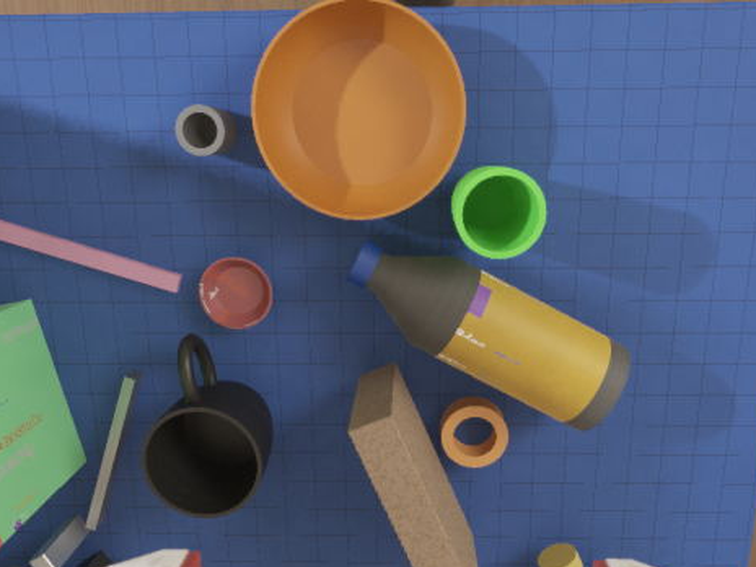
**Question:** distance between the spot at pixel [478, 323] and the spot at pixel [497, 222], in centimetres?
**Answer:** 8 centimetres.

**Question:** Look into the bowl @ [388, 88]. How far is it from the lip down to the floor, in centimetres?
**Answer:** 4 centimetres.

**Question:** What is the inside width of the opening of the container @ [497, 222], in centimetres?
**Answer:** 4 centimetres.

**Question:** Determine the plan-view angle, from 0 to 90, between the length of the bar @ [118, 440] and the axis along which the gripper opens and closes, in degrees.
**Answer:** 71 degrees.

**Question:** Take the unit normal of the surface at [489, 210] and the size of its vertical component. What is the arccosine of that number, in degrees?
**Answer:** 0 degrees.

